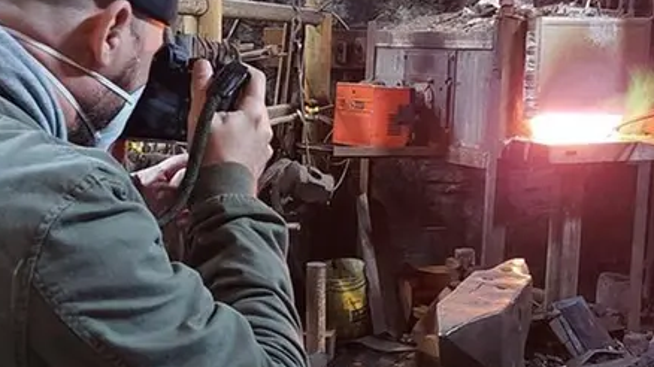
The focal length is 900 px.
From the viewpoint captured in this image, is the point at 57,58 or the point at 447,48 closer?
the point at 57,58

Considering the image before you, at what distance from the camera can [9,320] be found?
830 millimetres

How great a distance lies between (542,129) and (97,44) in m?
3.34

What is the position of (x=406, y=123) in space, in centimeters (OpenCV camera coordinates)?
(40, -30, 451)

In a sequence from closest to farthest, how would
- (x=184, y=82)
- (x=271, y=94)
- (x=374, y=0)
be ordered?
(x=184, y=82) → (x=271, y=94) → (x=374, y=0)

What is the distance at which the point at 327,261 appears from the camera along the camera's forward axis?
5.39 m

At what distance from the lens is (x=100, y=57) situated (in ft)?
3.45

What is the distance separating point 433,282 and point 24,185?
15.3 ft

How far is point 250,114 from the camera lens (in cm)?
120

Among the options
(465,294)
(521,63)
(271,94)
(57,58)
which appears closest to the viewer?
(57,58)

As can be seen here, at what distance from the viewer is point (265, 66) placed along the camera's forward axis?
191 inches

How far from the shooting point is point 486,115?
13.9 ft

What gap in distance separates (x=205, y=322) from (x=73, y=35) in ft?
1.16

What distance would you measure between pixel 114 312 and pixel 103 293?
0.02m

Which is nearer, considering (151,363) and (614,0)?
(151,363)

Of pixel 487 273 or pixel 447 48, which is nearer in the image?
pixel 487 273

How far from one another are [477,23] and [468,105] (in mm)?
426

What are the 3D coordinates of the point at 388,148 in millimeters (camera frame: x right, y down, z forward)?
(314, -177, 4533)

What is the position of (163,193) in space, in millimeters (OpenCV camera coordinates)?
(-238, 14, 1363)

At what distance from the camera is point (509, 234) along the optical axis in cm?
596

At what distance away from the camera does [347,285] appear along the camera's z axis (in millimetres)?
5157

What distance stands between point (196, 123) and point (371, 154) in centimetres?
336

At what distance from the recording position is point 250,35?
612 centimetres
